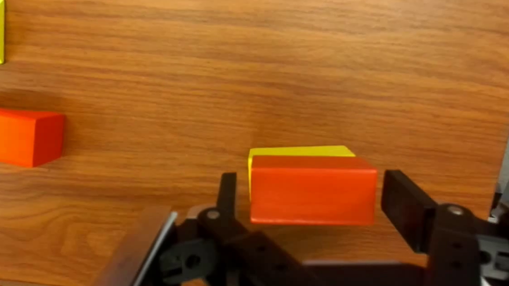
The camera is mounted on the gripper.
The estimated length of the orange block at (313, 194) is fifty-five millimetres.
A grasp on the orange block at (313, 194) requires a jaw opening of about thirty-three millimetres.
Relative to the camera, the orange block at (313, 194) sits at a depth of one hundred forty-six millimetres.
